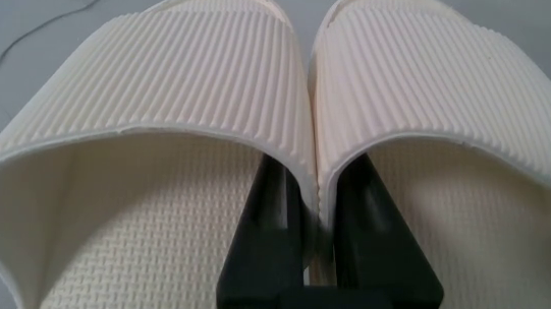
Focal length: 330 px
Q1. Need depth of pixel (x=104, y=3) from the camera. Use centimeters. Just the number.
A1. 104.4

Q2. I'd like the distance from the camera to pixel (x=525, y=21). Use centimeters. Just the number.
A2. 21.6

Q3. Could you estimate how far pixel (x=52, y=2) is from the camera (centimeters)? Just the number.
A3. 108.3

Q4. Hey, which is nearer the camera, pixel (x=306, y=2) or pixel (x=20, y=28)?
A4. pixel (x=306, y=2)

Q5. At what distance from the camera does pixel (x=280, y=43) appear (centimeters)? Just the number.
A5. 13.4

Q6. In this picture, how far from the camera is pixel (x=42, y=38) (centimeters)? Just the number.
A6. 101.9

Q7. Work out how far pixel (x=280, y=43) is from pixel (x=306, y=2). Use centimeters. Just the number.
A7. 26.2

